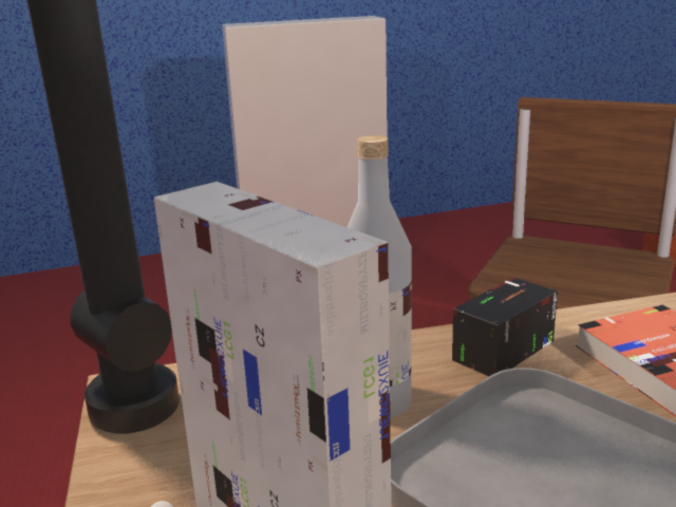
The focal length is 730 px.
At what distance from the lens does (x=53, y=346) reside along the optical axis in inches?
99.44

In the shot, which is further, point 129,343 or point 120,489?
point 129,343

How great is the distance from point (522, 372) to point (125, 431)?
445mm

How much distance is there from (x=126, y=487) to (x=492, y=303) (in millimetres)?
462

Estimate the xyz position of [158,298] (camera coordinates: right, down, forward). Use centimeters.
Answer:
(-70.3, 17.6, 286.4)

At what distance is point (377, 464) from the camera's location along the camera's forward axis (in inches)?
19.90

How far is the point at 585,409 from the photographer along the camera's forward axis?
792 millimetres

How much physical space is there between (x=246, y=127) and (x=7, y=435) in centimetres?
123.7

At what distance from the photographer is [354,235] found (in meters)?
0.465

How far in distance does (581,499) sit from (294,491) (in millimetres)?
297

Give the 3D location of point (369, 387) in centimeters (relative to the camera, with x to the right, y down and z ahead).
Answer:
(2.0, 8.7, 47.7)

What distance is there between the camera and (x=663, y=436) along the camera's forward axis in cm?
73.9

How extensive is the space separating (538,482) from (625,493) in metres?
0.077

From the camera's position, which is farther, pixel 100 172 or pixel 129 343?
pixel 129 343

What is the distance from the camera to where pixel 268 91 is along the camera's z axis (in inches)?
99.29

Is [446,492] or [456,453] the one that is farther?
[456,453]

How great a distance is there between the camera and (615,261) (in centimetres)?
187.8

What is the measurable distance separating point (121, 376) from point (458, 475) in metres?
0.365

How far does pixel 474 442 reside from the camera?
2.447 feet

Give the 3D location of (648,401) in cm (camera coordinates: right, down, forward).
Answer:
(34.2, 16.4, 80.6)

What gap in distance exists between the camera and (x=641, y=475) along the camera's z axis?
68.9cm
